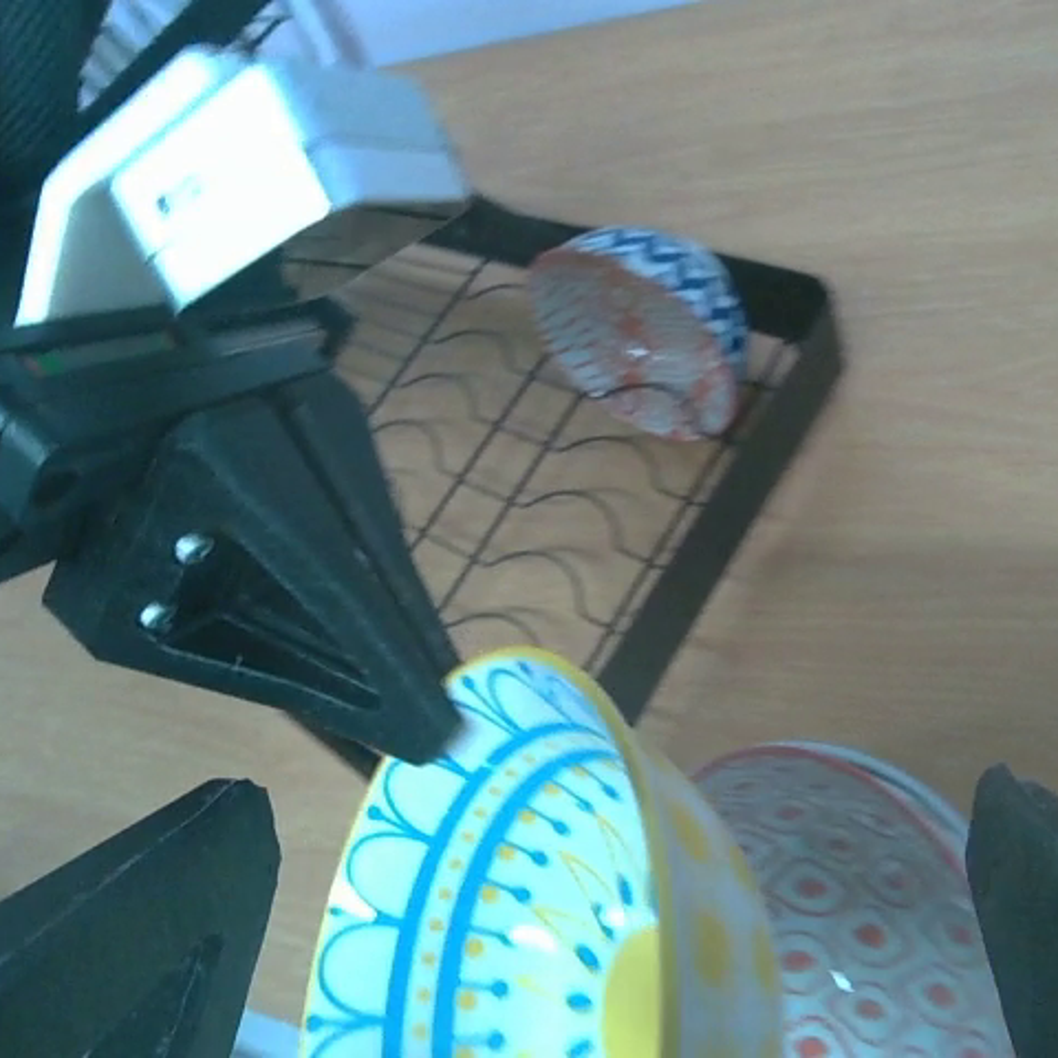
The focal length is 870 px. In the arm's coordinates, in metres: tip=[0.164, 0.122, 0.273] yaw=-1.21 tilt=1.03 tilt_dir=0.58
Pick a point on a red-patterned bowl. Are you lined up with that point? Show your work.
Red-patterned bowl: at (851, 847)
Spot straight below the gripper: (681, 863)
Gap right in the picture: about 0.006 m
Gap up in the picture: about 0.029 m
Picture right, in the arm's axes = (cos(yaw), sin(yaw)) = (cos(-1.21), sin(-1.21)) = (0.353, -0.936)
Picture up, in the arm's axes = (-sin(yaw), cos(yaw)) = (0.936, 0.353)
Move = gap right * picture right + gap up * picture up = 0.006 * (0.353, -0.936) + 0.029 * (0.936, 0.353) = (0.029, 0.005) m
New position = tip + move = (0.164, 0.122) + (0.029, 0.005) = (0.193, 0.127) m
Distance to move = sqrt(0.029^2 + 0.005^2) = 0.029 m
Lined up (within 0.02 m)? 0.029 >= 0.02, so no
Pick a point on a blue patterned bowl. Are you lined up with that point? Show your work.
Blue patterned bowl: at (631, 351)
Spot straight below the gripper: (681, 863)
Gap right in the picture: about -0.080 m
Gap up in the picture: about 0.293 m
Picture right, in the arm's axes = (cos(yaw), sin(yaw)) = (cos(-1.21), sin(-1.21)) = (0.353, -0.936)
Picture up, in the arm's axes = (-sin(yaw), cos(yaw)) = (0.936, 0.353)
Move = gap right * picture right + gap up * picture up = -0.080 * (0.353, -0.936) + 0.293 * (0.936, 0.353) = (0.246, 0.178) m
New position = tip + move = (0.164, 0.122) + (0.246, 0.178) = (0.410, 0.300) m
Distance to move = sqrt(0.246^2 + 0.178^2) = 0.304 m
Lined up (within 0.02 m)? 0.304 >= 0.02, so no
